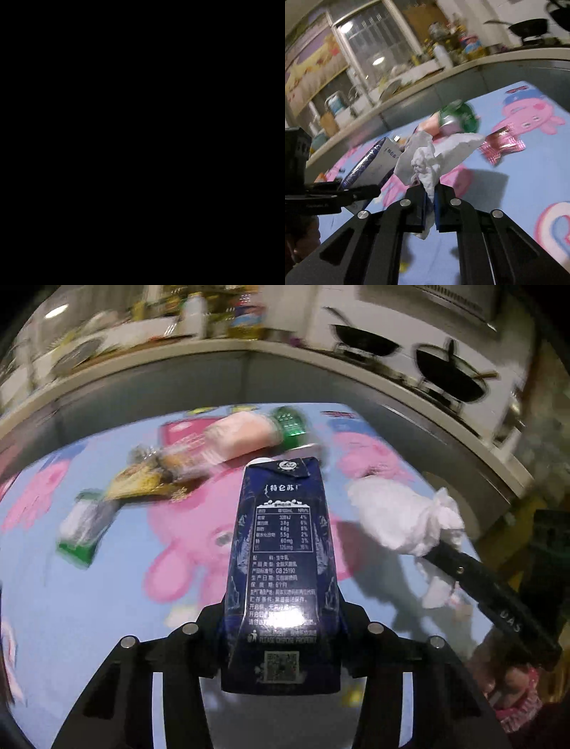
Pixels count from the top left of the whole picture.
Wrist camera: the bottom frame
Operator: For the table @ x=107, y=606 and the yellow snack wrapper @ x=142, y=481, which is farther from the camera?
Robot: yellow snack wrapper
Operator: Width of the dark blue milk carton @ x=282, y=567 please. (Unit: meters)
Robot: 0.043
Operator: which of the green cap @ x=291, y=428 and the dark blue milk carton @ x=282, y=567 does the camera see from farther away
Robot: green cap
